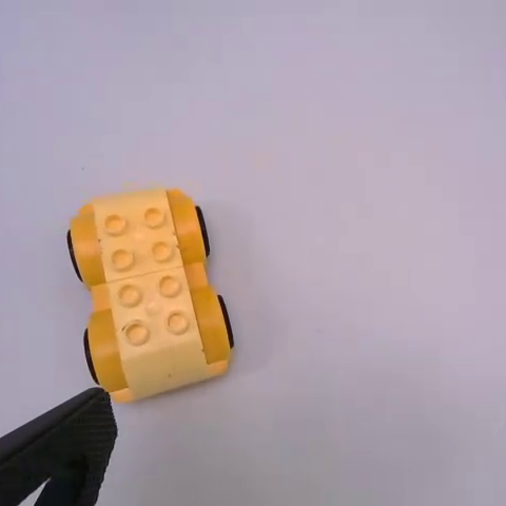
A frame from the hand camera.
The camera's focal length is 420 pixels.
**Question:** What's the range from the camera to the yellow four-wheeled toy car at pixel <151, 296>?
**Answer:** 17.1 cm

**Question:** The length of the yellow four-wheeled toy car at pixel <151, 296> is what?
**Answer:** 8.9 cm

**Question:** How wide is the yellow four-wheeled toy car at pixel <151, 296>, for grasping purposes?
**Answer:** 5.1 cm

